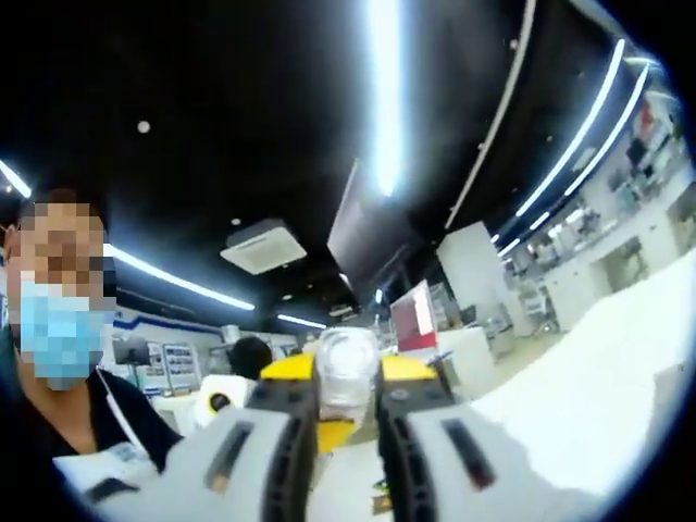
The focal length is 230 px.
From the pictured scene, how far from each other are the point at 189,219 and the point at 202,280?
1.636 m

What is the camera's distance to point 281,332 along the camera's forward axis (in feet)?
20.809

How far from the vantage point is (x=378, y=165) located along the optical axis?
2.285 m

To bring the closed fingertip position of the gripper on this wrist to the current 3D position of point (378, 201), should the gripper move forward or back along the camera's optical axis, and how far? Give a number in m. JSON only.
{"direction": "forward", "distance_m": 0.601}

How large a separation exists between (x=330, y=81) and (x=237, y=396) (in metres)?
1.915

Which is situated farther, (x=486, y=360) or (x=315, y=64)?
(x=486, y=360)

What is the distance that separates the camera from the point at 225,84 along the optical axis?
1097 mm

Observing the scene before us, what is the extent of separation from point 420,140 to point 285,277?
10.987 ft

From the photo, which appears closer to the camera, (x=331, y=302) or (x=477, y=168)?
(x=477, y=168)

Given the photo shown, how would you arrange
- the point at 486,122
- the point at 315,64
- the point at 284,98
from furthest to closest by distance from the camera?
the point at 486,122 → the point at 284,98 → the point at 315,64

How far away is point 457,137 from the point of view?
7.682 feet

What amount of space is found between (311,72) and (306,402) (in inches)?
73.70

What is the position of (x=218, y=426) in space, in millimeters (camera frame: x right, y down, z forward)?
(-41, 54, 48)

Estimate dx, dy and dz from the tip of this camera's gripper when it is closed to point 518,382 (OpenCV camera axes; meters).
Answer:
(0.492, 0.313, 0.325)

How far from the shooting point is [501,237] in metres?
5.013

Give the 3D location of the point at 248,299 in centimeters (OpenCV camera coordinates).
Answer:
(-222.2, 95.5, 474.4)

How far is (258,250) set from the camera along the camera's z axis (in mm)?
2875

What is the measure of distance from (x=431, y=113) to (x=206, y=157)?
2254 mm

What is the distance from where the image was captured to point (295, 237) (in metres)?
2.974

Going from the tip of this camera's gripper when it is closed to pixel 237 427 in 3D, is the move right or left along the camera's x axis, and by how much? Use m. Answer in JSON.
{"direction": "left", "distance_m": 0.046}

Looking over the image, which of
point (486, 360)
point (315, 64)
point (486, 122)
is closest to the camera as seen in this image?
point (315, 64)

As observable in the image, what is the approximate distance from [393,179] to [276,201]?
133.1cm

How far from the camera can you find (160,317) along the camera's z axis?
3.964 m

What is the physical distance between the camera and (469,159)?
278.5cm

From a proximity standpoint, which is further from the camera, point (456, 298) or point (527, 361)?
point (456, 298)

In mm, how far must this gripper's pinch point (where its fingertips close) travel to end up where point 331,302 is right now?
6148

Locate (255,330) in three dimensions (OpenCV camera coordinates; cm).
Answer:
(-266.4, 210.8, 598.6)
